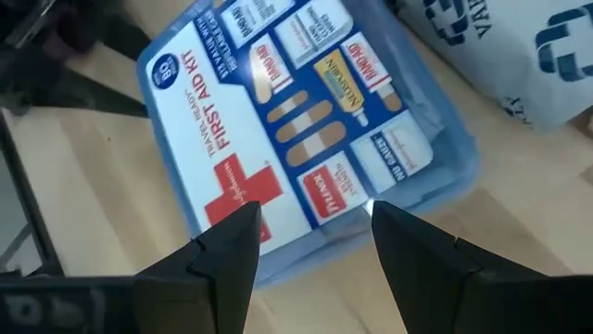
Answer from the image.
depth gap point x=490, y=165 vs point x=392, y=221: 41mm
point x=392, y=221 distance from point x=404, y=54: 67mm
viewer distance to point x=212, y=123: 149mm
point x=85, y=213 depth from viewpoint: 255mm
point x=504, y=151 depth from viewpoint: 136mm
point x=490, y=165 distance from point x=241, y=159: 115mm
